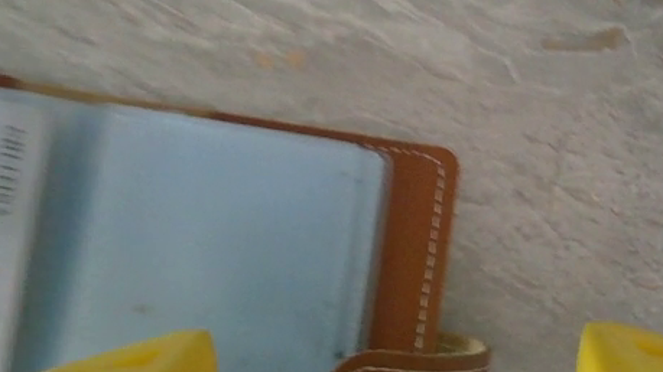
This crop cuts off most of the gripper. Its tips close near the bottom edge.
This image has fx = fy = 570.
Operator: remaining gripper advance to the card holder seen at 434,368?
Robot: ~0.8cm
